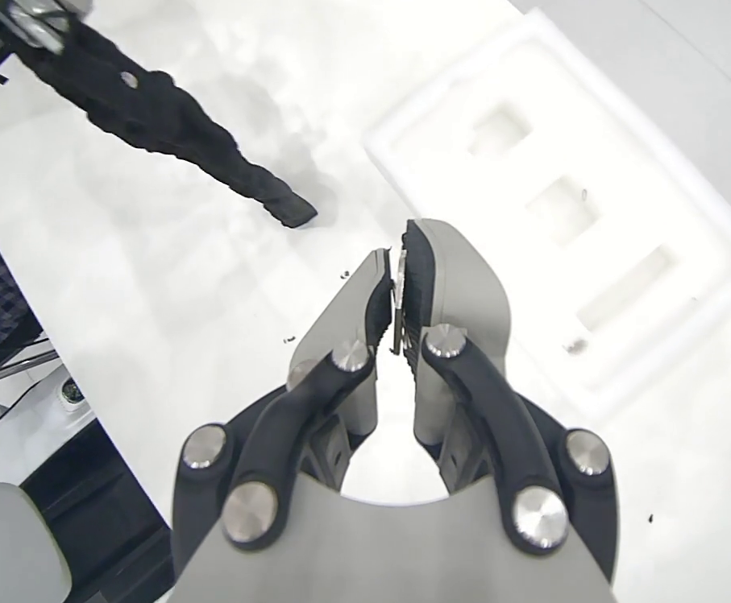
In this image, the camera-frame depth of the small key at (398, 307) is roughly 4.4 in.
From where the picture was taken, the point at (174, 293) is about 16.2 in away.
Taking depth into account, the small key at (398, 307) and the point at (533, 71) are 12.3 in apart.
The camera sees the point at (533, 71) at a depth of 11.9 in.
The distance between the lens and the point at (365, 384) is 3.4 in.
